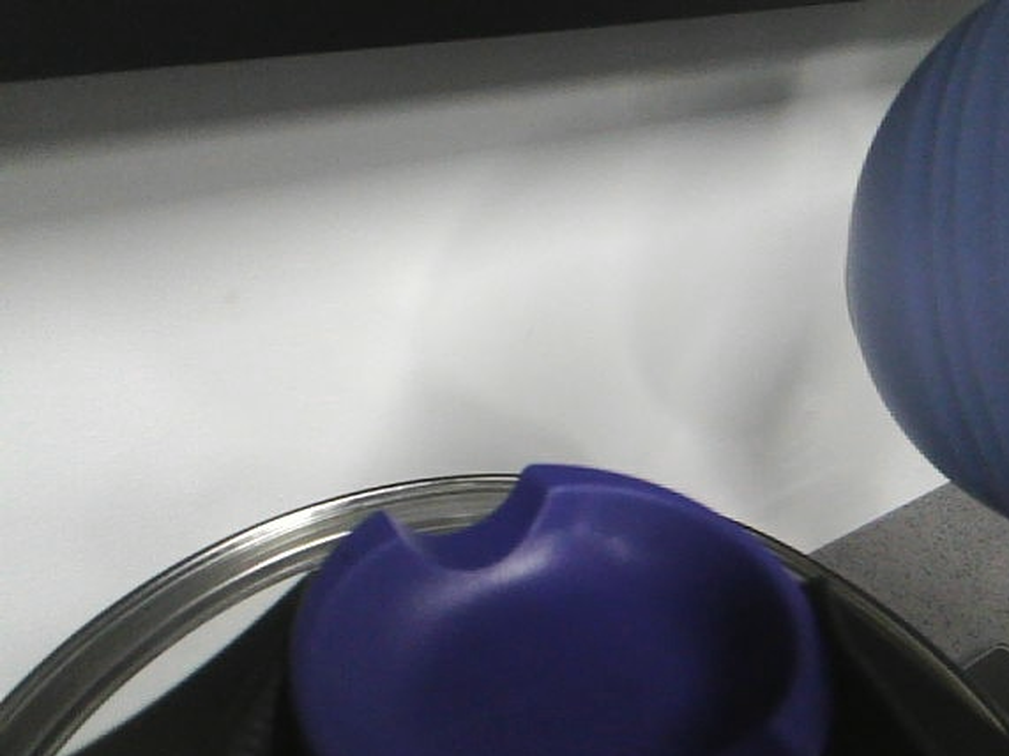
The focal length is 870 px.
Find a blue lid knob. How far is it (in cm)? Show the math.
Pixel: (578, 670)
Edge pixels: (292, 657), (820, 657)
Size in pixels = 820 - 292 = 528 px
Physical size ≈ 5.2 cm
Distance = focal length × physical size / size in pixels = 870 × 5.2 / 528 = 8.6 cm
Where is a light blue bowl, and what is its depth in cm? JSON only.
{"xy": [992, 248], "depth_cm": 18.1}
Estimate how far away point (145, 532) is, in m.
0.27
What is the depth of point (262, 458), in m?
0.28
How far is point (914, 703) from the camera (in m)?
0.08
